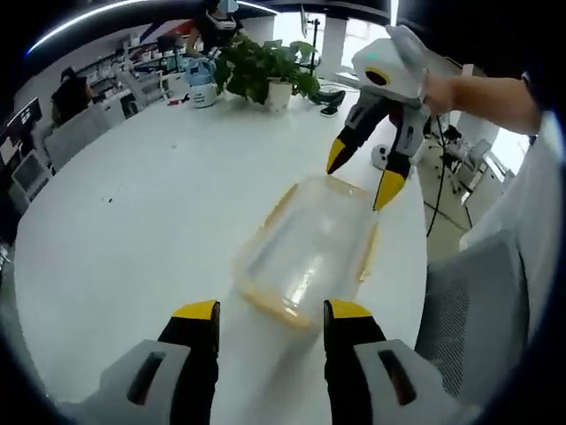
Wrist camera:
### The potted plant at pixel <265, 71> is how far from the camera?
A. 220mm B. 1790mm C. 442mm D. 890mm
C.

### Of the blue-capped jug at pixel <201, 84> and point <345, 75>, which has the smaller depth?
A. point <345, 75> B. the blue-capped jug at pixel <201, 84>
B.

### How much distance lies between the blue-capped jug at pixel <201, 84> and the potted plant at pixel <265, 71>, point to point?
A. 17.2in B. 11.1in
B.

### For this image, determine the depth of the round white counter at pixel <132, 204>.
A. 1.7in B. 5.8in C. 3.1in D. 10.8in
D.

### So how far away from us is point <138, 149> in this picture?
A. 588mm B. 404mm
B.

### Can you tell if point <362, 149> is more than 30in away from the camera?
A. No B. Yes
A.

